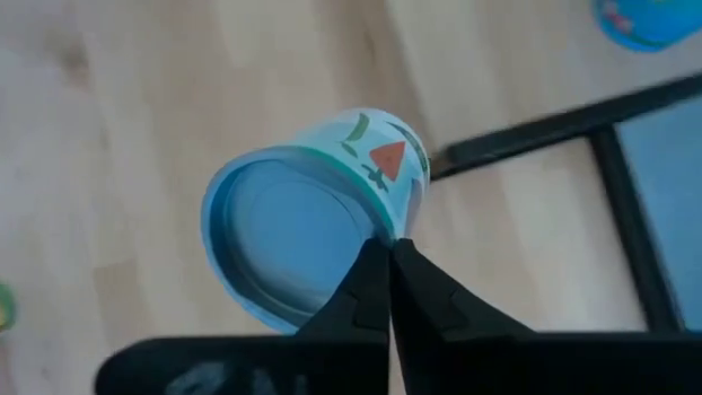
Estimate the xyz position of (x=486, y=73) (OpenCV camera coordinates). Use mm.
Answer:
(85, -78, 226)

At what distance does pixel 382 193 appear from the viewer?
0.11 m

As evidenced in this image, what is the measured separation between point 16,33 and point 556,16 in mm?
503

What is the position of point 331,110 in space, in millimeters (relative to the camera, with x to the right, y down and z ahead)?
(-20, -90, 372)

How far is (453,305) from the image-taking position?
0.218ft

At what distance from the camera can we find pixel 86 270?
0.36 m

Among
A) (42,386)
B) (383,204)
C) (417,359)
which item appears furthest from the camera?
(42,386)

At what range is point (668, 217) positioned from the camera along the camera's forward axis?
0.36 m

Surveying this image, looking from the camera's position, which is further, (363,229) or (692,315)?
(692,315)

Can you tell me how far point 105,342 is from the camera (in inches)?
13.95

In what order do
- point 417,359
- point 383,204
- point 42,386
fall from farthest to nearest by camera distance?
point 42,386, point 383,204, point 417,359

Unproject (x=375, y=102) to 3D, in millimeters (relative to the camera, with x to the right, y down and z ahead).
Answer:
(25, -98, 373)

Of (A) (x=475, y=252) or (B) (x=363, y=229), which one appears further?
(A) (x=475, y=252)

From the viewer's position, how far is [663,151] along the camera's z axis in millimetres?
371

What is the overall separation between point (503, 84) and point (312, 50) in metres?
0.22

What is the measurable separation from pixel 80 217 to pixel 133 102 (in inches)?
5.05

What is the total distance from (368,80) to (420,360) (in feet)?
1.11

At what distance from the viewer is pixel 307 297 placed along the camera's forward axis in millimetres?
130

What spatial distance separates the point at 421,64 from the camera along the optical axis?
226 mm

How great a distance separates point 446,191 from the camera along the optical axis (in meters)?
0.37

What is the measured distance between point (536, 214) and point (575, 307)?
10.0 cm

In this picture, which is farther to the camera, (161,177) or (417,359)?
(161,177)

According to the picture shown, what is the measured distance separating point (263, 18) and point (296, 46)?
4.6 cm
